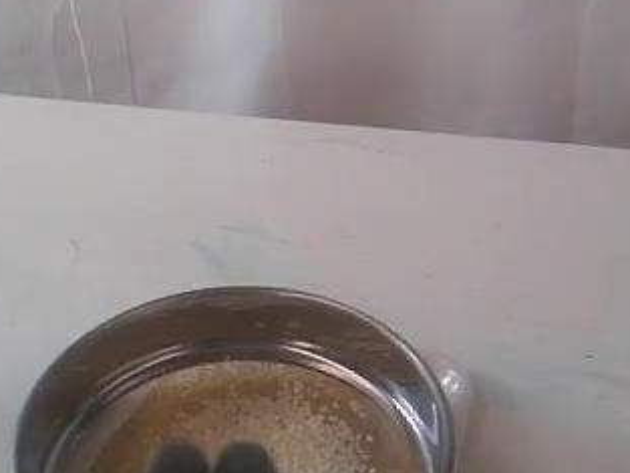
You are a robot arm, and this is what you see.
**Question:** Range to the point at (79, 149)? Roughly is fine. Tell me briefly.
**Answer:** In this image, the depth of the point at (79, 149) is roughly 79 centimetres.

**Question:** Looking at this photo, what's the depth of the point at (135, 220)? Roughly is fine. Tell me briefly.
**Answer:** From the viewpoint of this photo, the point at (135, 220) is 71 centimetres away.

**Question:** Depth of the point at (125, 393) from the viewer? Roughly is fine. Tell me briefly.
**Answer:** Seen from the camera, the point at (125, 393) lies at a depth of 53 centimetres.

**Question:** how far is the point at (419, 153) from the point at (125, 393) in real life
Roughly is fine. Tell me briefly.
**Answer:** The point at (125, 393) and the point at (419, 153) are 33 centimetres apart.

